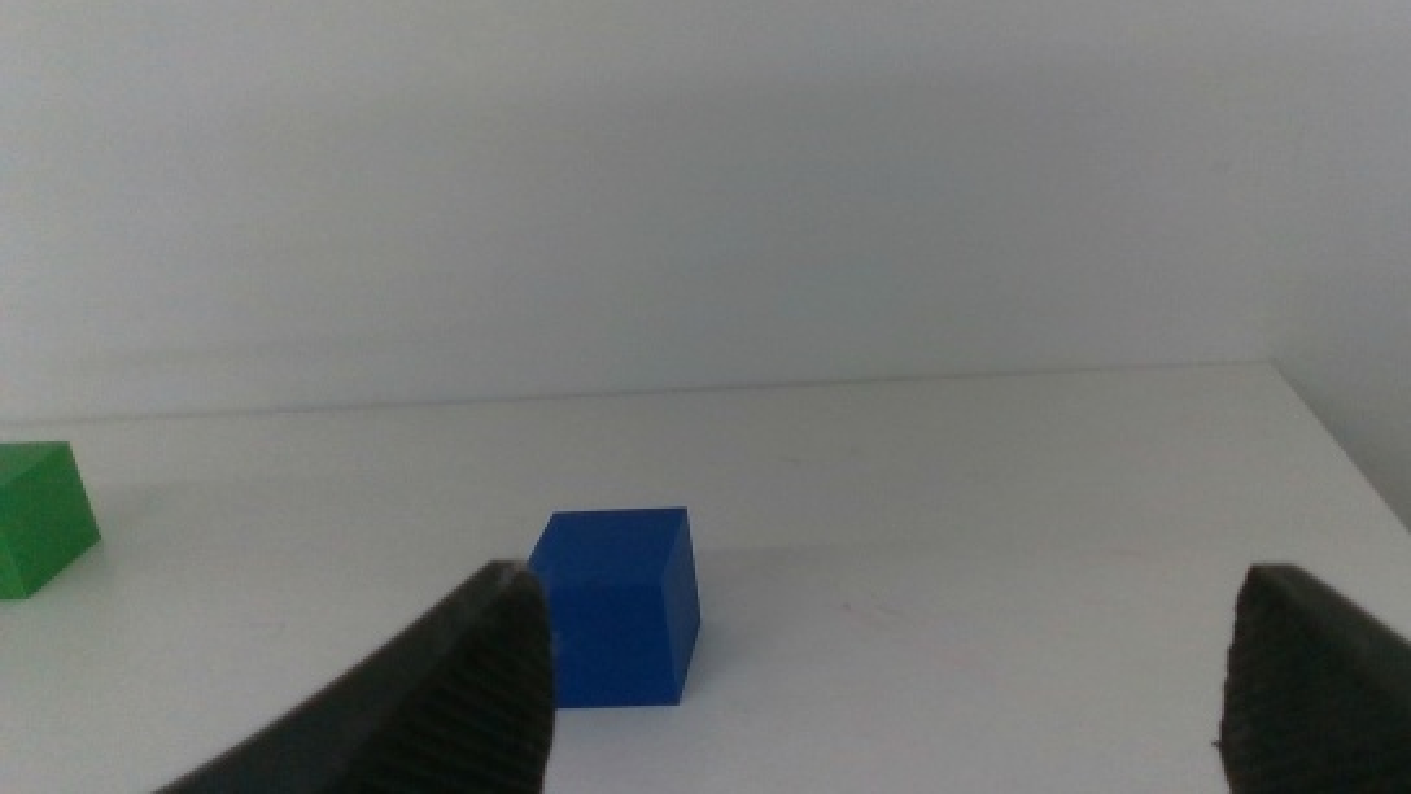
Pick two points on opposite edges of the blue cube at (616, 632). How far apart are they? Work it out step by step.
Actual size ≈ 6.8 cm
Edge pixels: (611, 512), (620, 707)
Apparent size = √((620 - 611)² + (707 - 512)²) = 195 px
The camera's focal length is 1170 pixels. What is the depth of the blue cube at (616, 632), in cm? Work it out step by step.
Distance = focal length · actual size / apparent size = 1170 · 6.8 / 195 = 40.8 cm
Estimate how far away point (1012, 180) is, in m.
0.63
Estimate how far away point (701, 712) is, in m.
0.41
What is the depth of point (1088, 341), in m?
0.66
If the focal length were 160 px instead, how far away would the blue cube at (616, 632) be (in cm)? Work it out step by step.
Distance = focal length · actual size / apparent size = 160 · 6.8 / 195 = 5.6 cm
